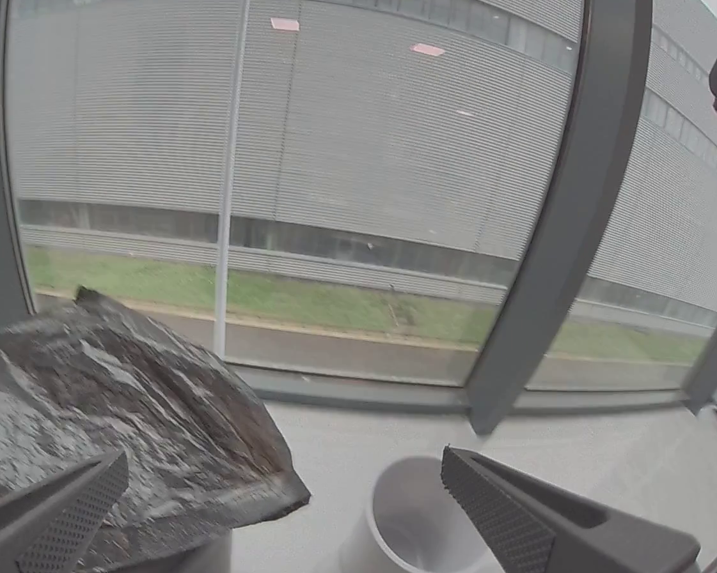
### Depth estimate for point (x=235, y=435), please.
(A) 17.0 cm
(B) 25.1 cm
(B)

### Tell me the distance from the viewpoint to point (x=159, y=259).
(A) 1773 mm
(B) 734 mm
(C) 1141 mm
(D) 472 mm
(B)

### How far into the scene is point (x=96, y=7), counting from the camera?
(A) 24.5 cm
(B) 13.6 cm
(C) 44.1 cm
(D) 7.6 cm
(C)

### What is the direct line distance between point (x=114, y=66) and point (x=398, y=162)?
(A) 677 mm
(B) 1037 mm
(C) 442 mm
(A)

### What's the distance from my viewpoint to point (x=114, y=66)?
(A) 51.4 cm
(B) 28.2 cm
(A)

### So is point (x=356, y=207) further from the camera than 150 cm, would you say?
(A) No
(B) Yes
(A)

